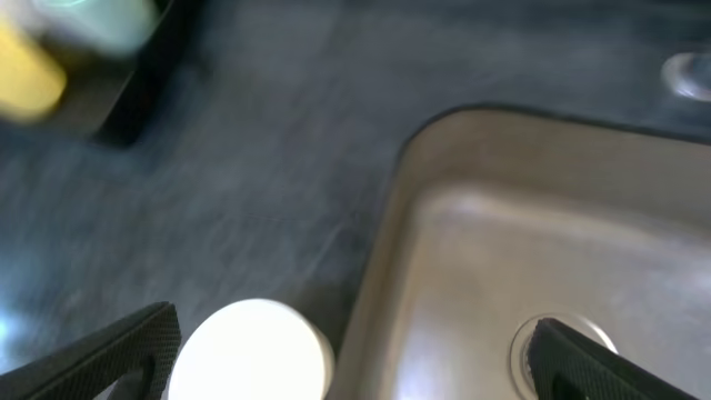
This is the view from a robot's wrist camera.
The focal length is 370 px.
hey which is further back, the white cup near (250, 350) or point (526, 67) point (526, 67)
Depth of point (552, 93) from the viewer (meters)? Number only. 0.307
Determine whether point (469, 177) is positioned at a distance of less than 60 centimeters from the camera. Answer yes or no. Yes.
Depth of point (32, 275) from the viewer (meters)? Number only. 0.308
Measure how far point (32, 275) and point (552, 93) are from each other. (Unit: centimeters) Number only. 46.9
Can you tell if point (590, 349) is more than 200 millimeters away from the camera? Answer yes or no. No.
